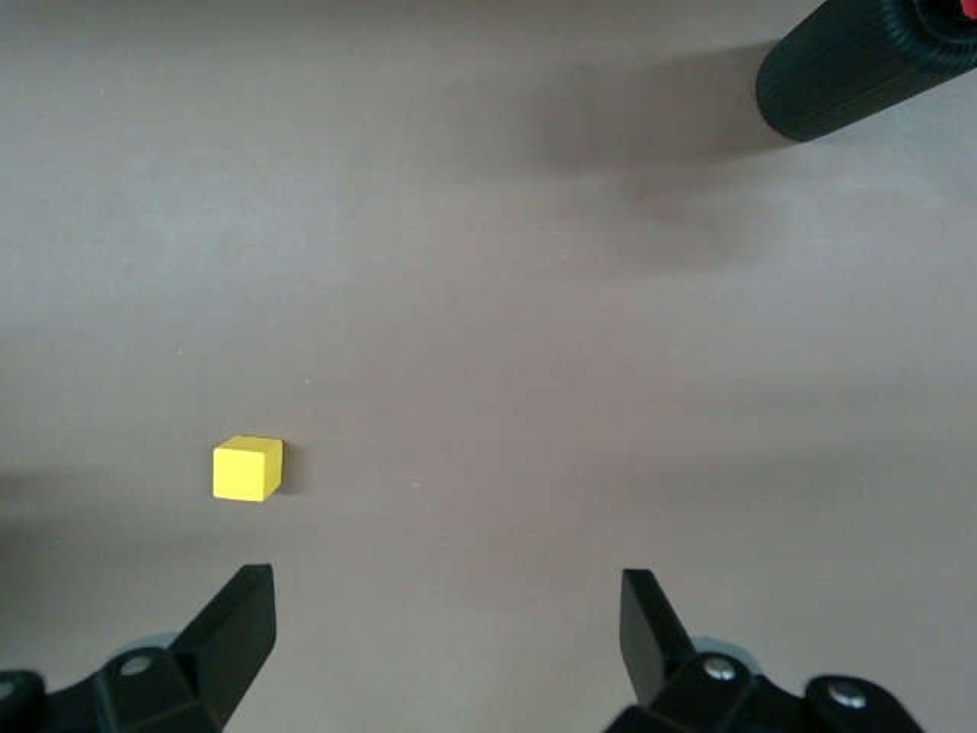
**Question:** Mirror the photo across its vertical centre line. From the yellow block near (246, 461), which way is the black ribbed cylinder near (860, 57) now, right or left?
**Answer:** left

**Question:** Measuring distance in pixels from the image's bottom edge, which of the yellow block near (246, 461) or the black ribbed cylinder near (860, 57) is farther?
**Answer:** the black ribbed cylinder

**Question:** Dragging the mouse pointer from the yellow block near (246, 461) to the black ribbed cylinder near (860, 57) in this image, which way would it move, left or right?
**Answer:** right

